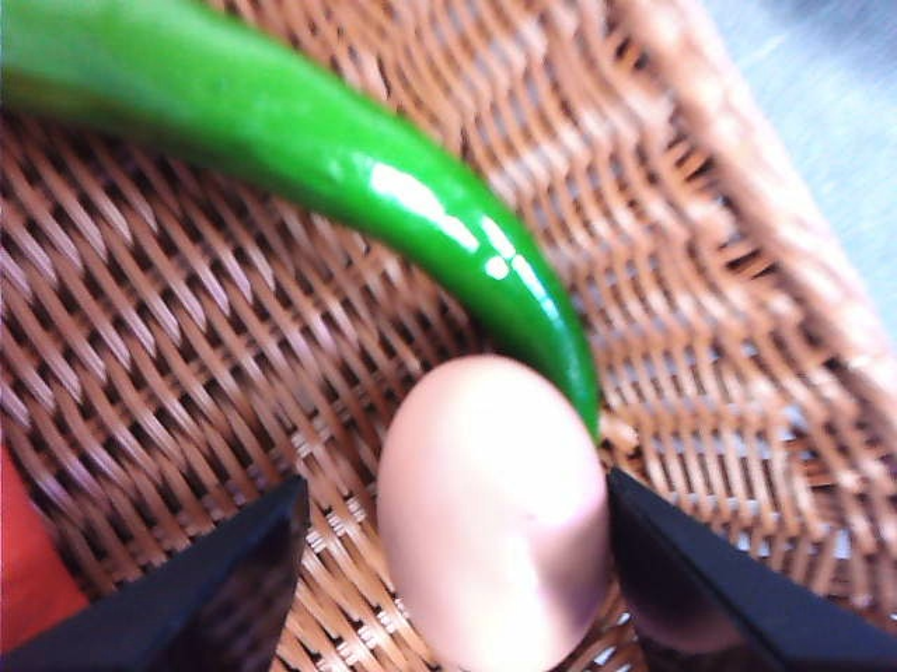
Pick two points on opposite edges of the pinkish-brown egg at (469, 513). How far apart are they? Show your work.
Real size: about 4.1 cm
Opposite edges: (377, 513), (608, 513)
Size in the image = 608 - 377 = 231 px
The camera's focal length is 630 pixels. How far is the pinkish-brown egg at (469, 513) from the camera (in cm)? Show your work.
Distance from the camera = focal length * real size / size in the image = 630 * 4.1 / 231 = 11.2 cm
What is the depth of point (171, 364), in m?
0.130
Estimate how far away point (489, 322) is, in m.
0.129
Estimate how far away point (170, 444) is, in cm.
13.0
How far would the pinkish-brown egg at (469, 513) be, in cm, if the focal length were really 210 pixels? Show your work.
Distance from the camera = focal length * real size / size in the image = 210 * 4.1 / 231 = 3.7 cm
